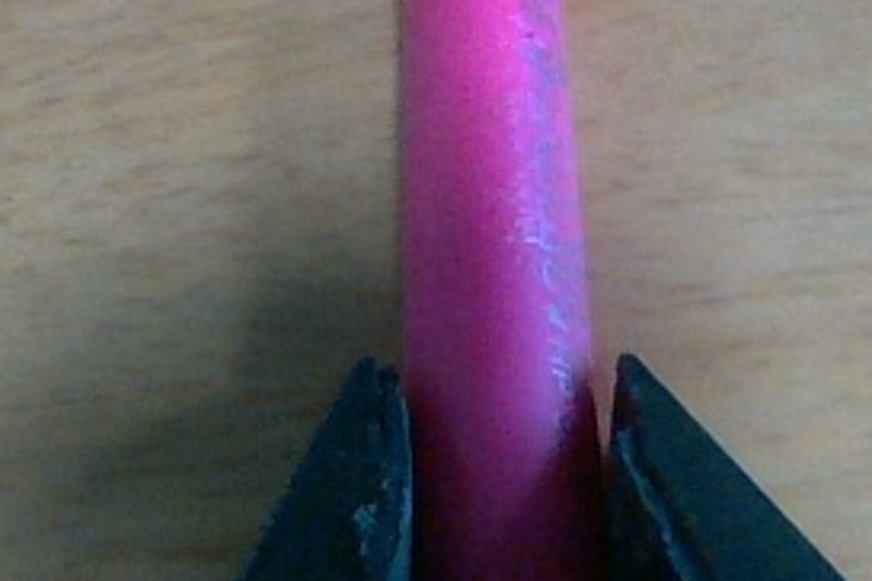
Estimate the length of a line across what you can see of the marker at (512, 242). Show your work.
Physical size ≈ 1.5 cm
Edges: (400, 244), (582, 241)
Size in the image = sqrt((582 - 400)^2 + (244 - 241)^2) = 182 px
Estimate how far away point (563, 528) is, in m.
0.088
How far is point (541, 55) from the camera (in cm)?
11.4
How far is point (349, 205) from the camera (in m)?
0.126
